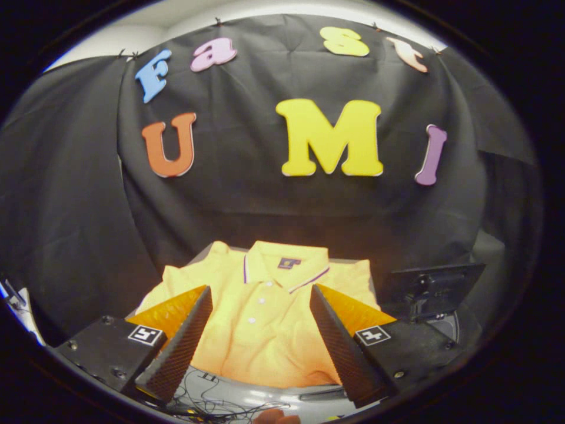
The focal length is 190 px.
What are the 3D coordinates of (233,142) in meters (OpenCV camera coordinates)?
(-0.177, -0.298, 0.644)

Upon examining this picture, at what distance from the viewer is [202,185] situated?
0.734m

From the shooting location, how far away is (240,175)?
2.284 feet

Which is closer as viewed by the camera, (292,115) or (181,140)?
(292,115)

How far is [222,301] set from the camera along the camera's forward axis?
9.87 inches

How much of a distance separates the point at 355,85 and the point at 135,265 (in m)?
1.409

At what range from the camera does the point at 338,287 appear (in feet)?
0.973

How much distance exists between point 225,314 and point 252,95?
28.73 inches

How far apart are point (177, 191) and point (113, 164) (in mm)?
419

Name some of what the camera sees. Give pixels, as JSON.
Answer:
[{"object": "dark raised lid", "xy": [431, 288]}, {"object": "counter", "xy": [213, 377]}]

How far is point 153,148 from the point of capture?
27.22 inches

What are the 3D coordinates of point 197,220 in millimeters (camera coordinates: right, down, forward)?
(-389, 45, 811)

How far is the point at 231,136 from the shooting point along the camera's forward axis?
0.637 metres

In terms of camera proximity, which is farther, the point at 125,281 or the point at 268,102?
the point at 125,281

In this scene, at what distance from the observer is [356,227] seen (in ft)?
2.412

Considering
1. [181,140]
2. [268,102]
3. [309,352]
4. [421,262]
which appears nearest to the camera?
[309,352]

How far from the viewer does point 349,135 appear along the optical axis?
570 millimetres

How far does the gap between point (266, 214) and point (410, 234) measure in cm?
66.8
